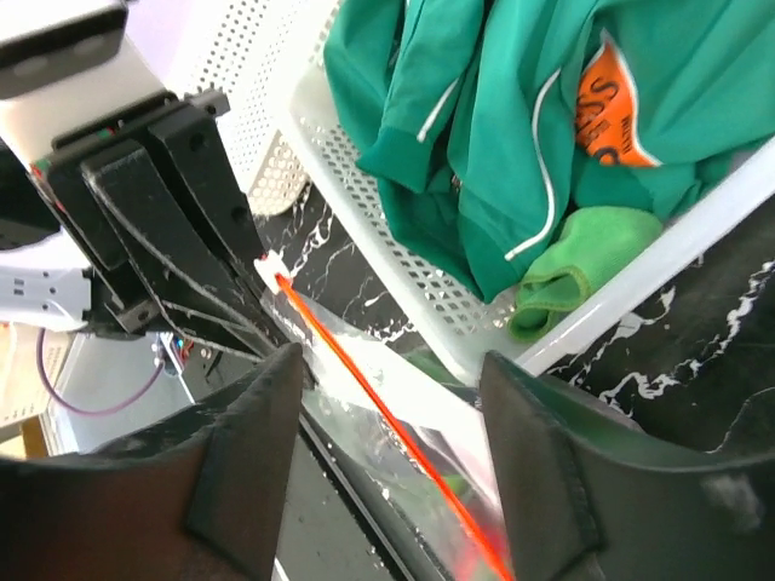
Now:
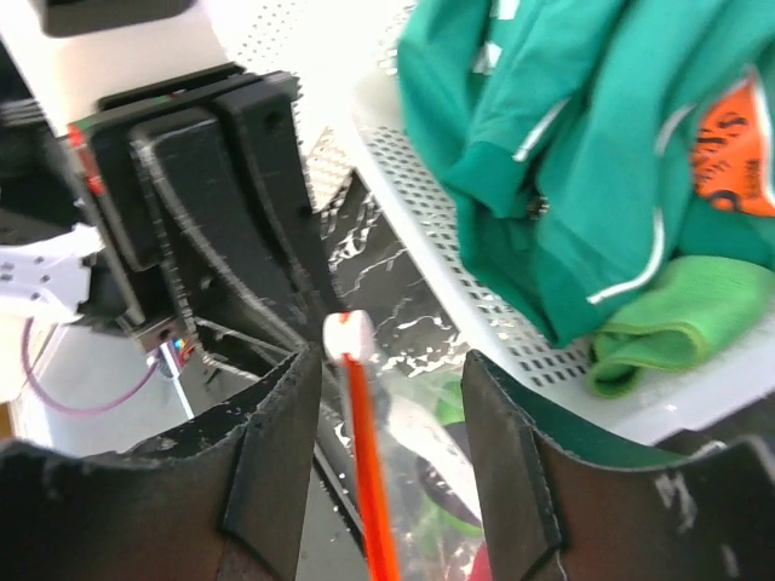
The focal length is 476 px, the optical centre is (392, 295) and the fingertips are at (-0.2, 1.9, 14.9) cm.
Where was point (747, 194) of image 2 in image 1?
[624, 148]
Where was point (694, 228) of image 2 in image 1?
[587, 183]
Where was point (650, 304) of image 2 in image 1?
[554, 254]
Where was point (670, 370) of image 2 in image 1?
[566, 309]
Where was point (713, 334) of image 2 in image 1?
[594, 274]
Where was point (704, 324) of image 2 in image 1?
[587, 267]
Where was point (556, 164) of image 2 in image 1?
[459, 140]
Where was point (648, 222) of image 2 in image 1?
[539, 183]
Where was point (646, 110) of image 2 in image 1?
[510, 85]
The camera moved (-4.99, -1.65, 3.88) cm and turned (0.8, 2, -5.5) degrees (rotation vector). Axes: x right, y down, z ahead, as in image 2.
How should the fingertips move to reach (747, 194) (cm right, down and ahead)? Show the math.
Same point in image 1: (624, 148)
Lens distortion: small
With the camera's turn undone = (624, 148) rotated by (-0.8, -2, 5.5) degrees = (615, 179)
Parallax in x = 615 - 747 = -132 px
Pixels from centre = 615 - 392 = 223 px
Depth = (focal length * move right - pixels from centre * move ahead) / parallax = (476 * (-4.99) - 223 * 3.88) / (-132) = (-2375.24 - 865.24) / (-132) = -3240.48 / (-132) = 24.5 cm
Right of the camera ≈ 18.6 cm
Down from the camera ≈ -5.3 cm
From the fingertips = (right, down, depth) - fingertips = (18.6, -5.3, 24.5) - (-0.2, 1.9, 14.9) = (18.8, -7.2, 9.6) cm
Between the fingers? no
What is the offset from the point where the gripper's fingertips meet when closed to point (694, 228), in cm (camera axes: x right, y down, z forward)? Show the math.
Same point in image 1: (587, 183)
Lens distortion: small
With the camera's turn undone = (587, 183) rotated by (-0.8, -2, 5.5) degrees = (577, 210)
Parallax in x = 577 - 694 = -117 px
Pixels from centre = 577 - 392 = 185 px
Depth = (focal length * move right - pixels from centre * move ahead) / parallax = (476 * (-4.99) - 185 * 3.88) / (-117) = (-2375.24 - 717.8) / (-117) = -3093.04 / (-117) = 26.4 cm
Right of the camera ≈ 16.9 cm
Down from the camera ≈ -3.8 cm
From the fingertips = (right, down, depth) - fingertips = (16.9, -3.8, 26.4) - (-0.2, 1.9, 14.9) = (17.1, -5.7, 11.5) cm
Between the fingers? no
